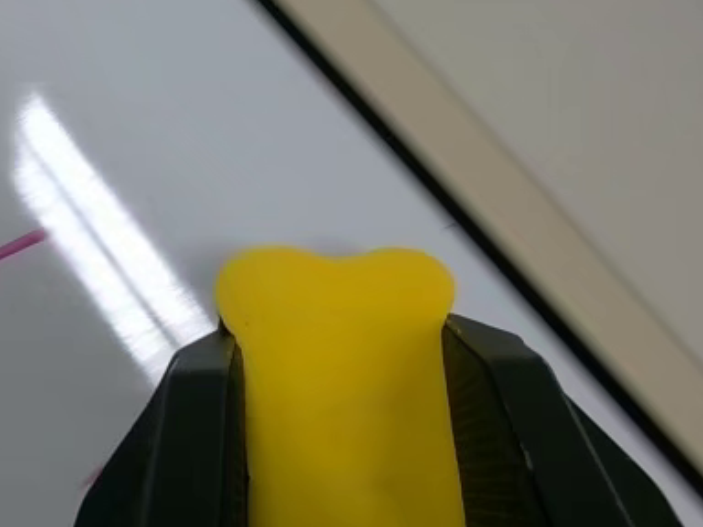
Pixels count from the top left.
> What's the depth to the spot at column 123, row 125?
13.4cm
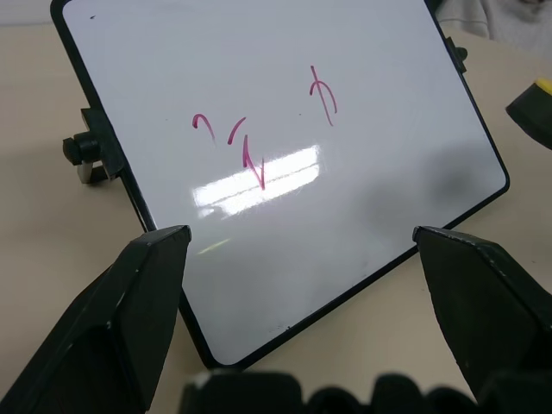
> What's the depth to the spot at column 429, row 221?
23.3cm
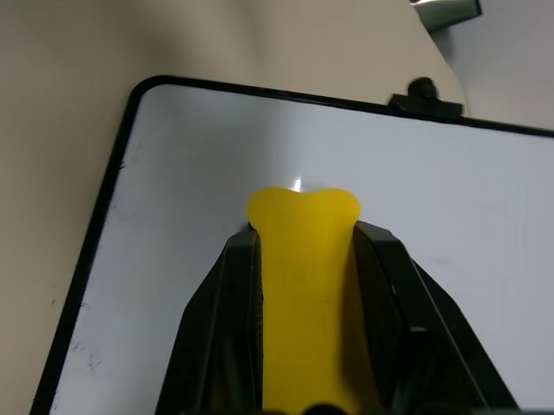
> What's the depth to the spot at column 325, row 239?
9.5cm
